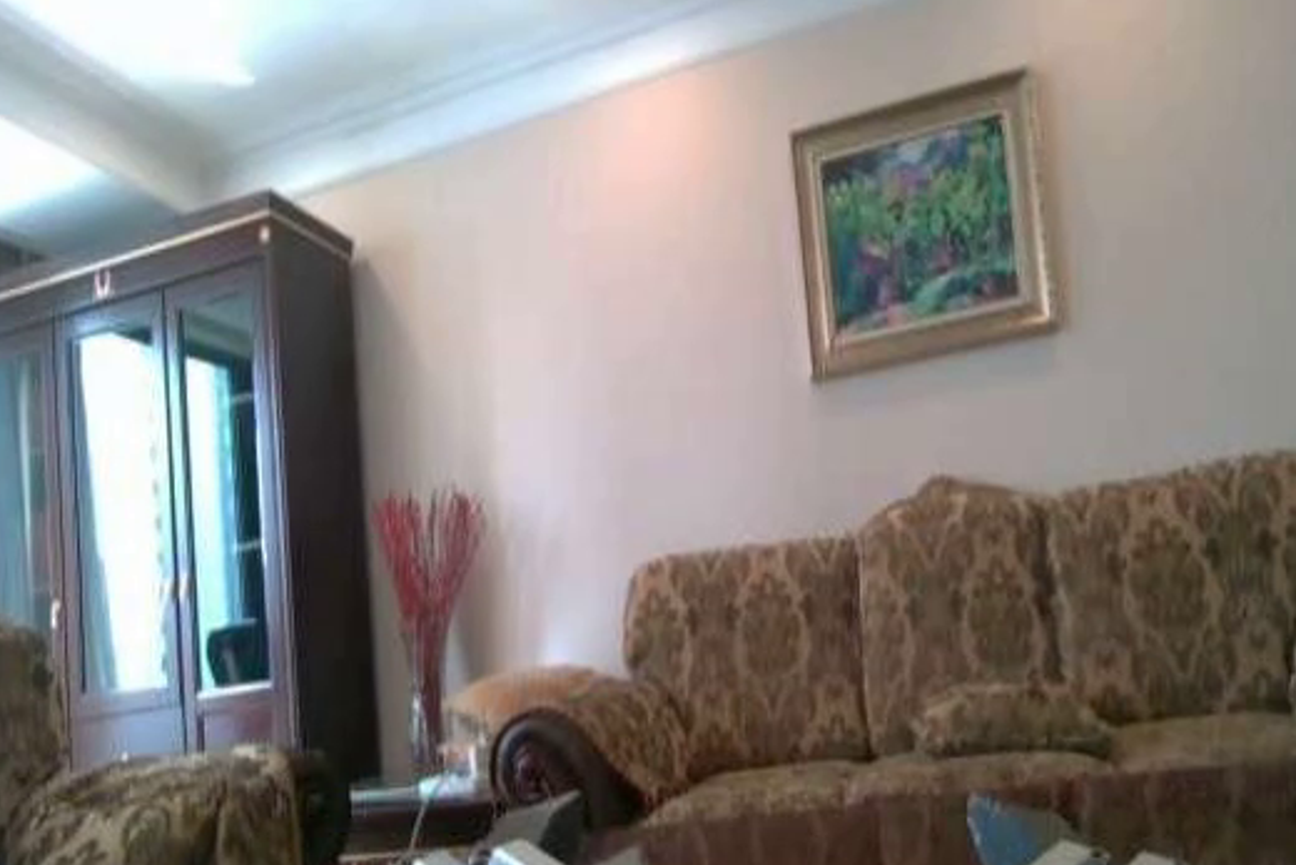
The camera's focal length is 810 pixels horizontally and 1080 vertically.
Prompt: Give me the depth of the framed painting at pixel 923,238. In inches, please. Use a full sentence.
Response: Relative to the camera, the framed painting at pixel 923,238 sits at a depth of 105.9 inches.

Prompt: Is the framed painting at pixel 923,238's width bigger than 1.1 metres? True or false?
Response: False.

